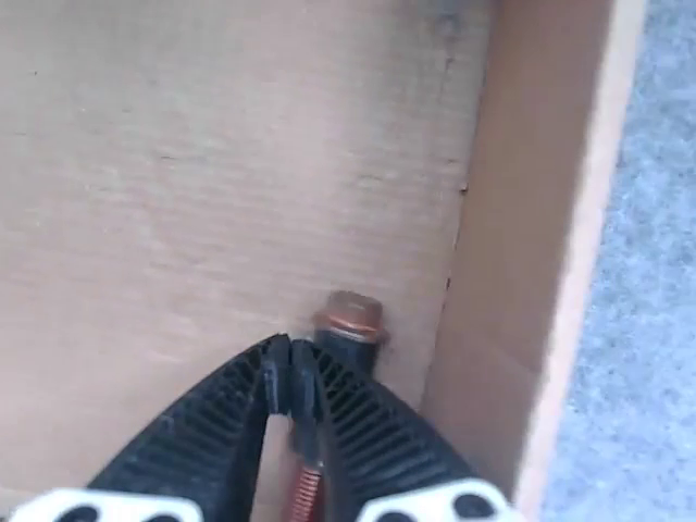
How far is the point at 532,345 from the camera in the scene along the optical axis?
8.6 cm

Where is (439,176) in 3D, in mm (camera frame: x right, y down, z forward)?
(28, -21, 140)

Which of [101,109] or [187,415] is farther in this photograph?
[101,109]

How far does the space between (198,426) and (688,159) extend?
0.475 ft

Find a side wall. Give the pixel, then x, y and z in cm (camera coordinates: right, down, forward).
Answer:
(533,271), at (3.5, 0.4, 9.0)

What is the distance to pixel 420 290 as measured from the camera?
0.467 feet

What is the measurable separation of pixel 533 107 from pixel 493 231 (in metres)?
0.03

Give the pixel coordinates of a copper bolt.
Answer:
(348, 314)

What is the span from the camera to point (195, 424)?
0.302 feet

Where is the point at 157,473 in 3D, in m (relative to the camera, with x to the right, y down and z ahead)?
(-0.030, 0.036, 0.081)

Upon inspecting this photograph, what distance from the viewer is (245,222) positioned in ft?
0.47

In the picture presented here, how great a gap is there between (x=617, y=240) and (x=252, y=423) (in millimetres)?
111

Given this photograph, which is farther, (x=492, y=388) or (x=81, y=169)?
(x=81, y=169)

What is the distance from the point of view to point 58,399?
150 mm

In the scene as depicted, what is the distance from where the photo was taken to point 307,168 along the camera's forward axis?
14.2 centimetres

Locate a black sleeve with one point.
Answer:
(332, 355)

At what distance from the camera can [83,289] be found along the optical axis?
0.15 meters

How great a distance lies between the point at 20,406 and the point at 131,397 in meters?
0.03

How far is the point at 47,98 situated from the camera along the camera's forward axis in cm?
14.4
